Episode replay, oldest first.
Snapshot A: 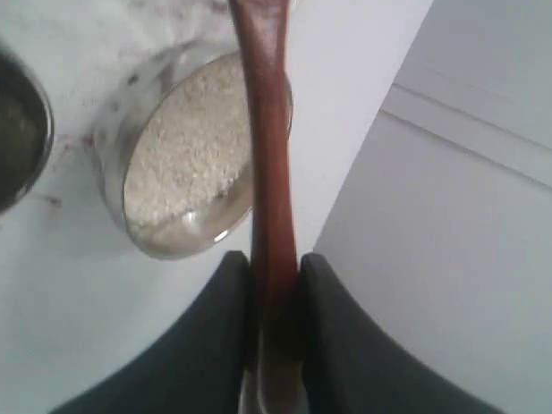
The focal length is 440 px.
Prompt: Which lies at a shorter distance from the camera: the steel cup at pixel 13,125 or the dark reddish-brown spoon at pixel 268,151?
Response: dark reddish-brown spoon

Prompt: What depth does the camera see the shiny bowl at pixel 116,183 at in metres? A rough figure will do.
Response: 0.23

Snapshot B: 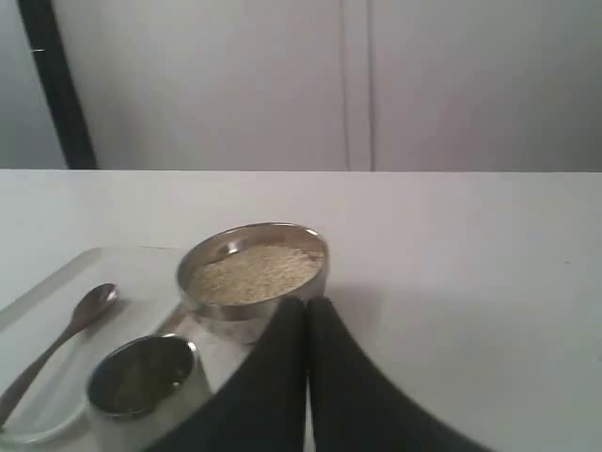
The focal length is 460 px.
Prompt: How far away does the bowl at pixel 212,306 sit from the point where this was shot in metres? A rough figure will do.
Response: 0.37

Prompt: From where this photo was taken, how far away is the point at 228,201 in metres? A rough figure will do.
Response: 0.73

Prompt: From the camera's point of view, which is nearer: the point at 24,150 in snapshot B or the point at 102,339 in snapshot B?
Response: point at 102,339 in snapshot B

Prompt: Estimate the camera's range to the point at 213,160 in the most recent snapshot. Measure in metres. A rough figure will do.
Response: 1.32

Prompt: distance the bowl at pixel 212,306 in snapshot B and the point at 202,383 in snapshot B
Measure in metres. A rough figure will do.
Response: 0.09

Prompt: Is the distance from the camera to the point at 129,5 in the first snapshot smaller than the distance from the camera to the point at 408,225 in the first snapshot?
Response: Yes

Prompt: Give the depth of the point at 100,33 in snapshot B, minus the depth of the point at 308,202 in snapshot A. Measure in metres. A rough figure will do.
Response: 0.67

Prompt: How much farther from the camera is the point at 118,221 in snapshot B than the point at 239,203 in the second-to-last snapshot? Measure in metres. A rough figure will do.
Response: 0.37

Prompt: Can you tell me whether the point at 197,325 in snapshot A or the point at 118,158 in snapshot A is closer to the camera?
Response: point at 197,325 in snapshot A

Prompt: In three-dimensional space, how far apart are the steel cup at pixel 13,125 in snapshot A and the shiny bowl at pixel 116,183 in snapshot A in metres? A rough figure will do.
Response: 0.07

